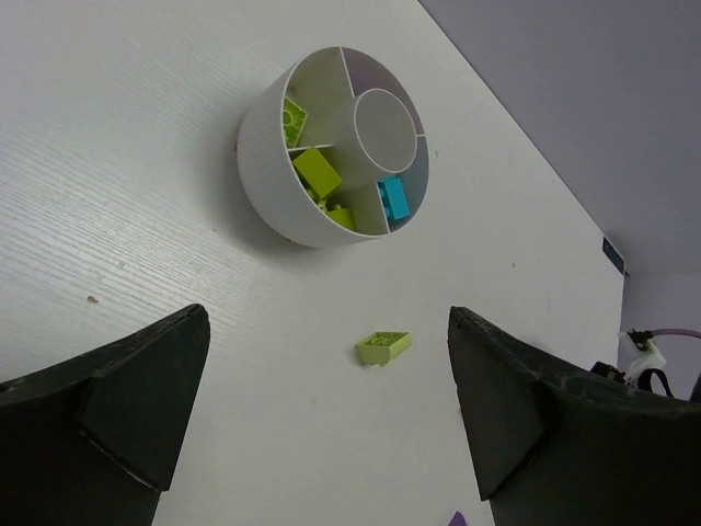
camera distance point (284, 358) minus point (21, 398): 30.5 centimeters
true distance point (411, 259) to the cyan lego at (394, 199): 14.8 centimeters
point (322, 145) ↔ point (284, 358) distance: 18.2 centimeters
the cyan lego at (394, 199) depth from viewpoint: 35.0 centimeters
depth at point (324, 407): 39.4 centimeters
